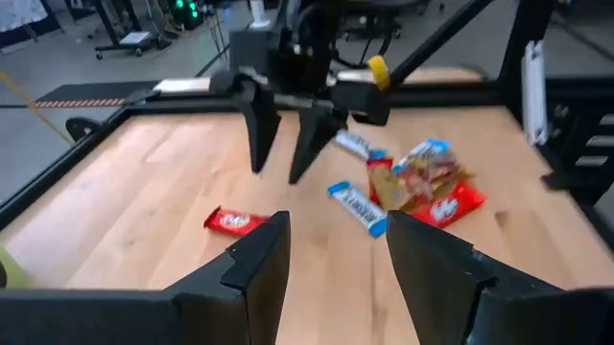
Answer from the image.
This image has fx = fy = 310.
<question>Which one is less deep in the scene, the spot at pixel (301, 272) or the spot at pixel (131, 106)?</question>
<answer>The spot at pixel (301, 272) is closer.</answer>
<question>I want to know how far the spot at pixel (436, 126) is from the camera.</question>
<answer>Looks like 507 mm.</answer>
<question>I'm wondering how far the spot at pixel (301, 272) is from the spot at pixel (356, 246).</question>
<answer>66 mm or so.</answer>
<question>For the spot at pixel (356, 246) and the spot at pixel (14, 211), whose distance to the camera is larger?</question>
<answer>The spot at pixel (14, 211) is more distant.</answer>
<question>Is it the spot at pixel (108, 15) or the spot at pixel (129, 199) that's closer to the camera?</question>
<answer>That would be the spot at pixel (129, 199).</answer>
<question>What's the as-the-crow-flies distance from the spot at pixel (129, 199) to the spot at pixel (108, 15)?</question>
<answer>4981 mm or so.</answer>
